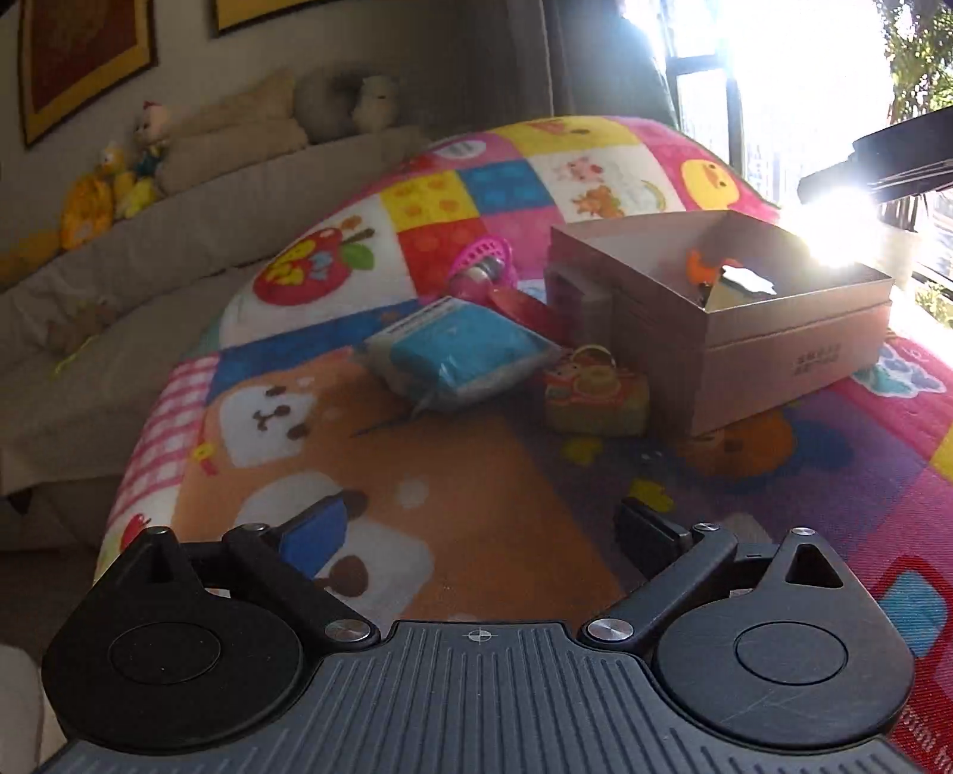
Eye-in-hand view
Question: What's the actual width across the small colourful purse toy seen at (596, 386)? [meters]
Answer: 0.06 meters

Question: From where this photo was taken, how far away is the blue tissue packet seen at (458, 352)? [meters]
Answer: 0.23 meters

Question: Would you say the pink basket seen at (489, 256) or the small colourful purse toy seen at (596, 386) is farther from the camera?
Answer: The pink basket

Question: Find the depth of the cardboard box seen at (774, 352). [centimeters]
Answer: 19 centimeters

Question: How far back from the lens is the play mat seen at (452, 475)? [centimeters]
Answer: 22 centimeters

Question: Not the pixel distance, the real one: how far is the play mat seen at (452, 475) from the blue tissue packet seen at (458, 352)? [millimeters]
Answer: 63 millimeters

